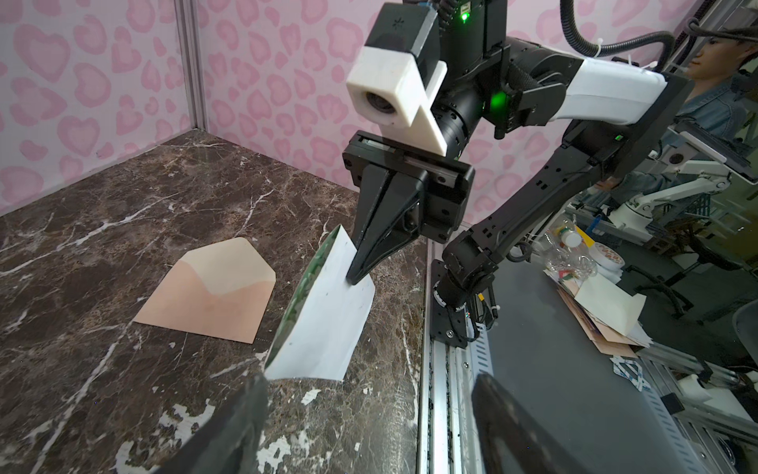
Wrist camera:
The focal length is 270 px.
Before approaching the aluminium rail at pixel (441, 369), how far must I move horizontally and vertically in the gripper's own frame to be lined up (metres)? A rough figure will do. right: 0.12 metres, down: 0.30 metres
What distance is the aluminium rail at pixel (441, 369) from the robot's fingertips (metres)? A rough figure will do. about 0.40 metres
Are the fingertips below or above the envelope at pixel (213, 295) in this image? below
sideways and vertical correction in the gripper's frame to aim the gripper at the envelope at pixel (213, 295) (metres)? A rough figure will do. left: 0.24 metres, down: 0.18 metres
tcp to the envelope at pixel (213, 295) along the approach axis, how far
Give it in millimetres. about 279 millimetres
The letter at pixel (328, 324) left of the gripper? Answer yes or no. yes
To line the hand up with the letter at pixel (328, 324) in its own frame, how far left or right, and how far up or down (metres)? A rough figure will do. left: 0.02 metres, down: 0.04 metres
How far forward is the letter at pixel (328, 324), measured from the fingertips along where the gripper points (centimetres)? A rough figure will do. about 7 centimetres
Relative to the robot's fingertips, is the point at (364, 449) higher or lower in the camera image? lower
